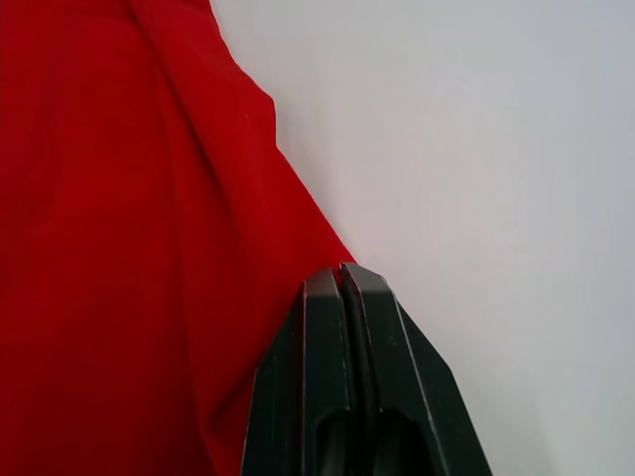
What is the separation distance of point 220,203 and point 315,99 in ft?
0.194

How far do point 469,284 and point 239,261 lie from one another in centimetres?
6.4

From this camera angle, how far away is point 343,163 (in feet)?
0.425

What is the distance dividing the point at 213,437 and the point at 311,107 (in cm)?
10.9

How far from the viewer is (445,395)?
0.191 feet

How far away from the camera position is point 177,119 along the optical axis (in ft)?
0.420

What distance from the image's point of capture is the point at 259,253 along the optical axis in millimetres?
96

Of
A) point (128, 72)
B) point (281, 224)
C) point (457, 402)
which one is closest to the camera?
point (457, 402)

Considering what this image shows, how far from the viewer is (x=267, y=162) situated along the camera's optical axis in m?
0.115

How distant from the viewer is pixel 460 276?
111mm

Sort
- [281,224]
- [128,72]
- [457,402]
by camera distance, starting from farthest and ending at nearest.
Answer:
[128,72]
[281,224]
[457,402]

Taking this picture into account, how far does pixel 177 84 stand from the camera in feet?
0.424

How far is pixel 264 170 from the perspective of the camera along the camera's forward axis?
0.112 metres

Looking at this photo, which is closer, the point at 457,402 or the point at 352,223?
the point at 457,402

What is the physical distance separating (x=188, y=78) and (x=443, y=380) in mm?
120

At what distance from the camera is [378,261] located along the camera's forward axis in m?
0.114

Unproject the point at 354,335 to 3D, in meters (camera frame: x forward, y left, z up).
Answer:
(0.067, -0.006, -0.017)

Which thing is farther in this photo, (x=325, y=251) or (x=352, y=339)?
(x=325, y=251)

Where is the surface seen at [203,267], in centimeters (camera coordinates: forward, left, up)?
(10.1, 3.0, -0.8)

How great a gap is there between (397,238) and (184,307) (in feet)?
0.207

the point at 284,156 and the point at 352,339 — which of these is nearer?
the point at 352,339

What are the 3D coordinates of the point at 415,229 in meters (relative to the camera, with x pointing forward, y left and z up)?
(0.118, -0.029, 0.002)
